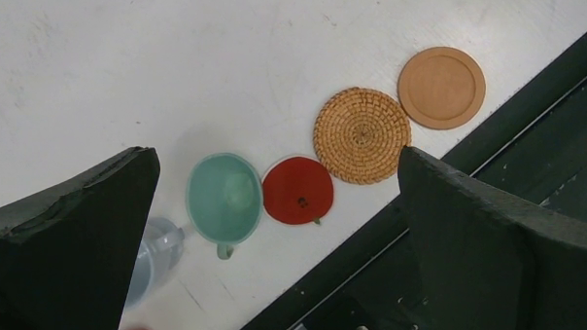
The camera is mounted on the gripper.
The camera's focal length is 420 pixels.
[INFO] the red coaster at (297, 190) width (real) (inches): 3.3
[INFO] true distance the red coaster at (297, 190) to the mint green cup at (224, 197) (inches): 3.4
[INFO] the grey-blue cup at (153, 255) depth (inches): 16.7
